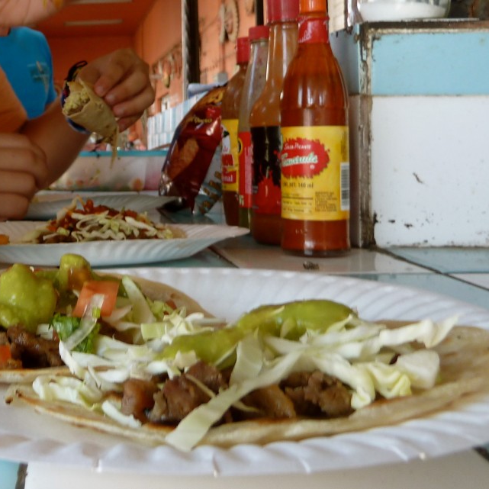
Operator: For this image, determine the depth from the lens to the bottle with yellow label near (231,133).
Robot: roughly 99.1 centimetres
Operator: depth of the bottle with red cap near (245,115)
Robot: roughly 95.6 centimetres
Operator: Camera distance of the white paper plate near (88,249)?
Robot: roughly 79.6 centimetres
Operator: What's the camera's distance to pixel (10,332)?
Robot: roughly 61.2 centimetres
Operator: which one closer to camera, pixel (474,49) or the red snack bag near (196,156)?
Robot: pixel (474,49)
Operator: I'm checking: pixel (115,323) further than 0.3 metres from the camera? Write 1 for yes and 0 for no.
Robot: 1
